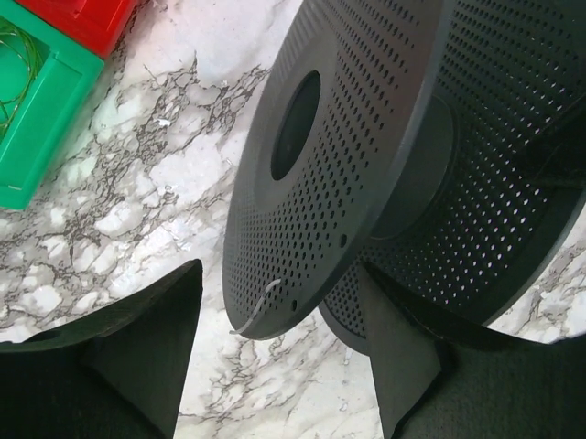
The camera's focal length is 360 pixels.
### Is the red bin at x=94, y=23 positioned to the left or right of the gripper in this frame?
left

### Looking at this photo, what's the depth of the red bin in mm? No need to be exact. Number only.
226

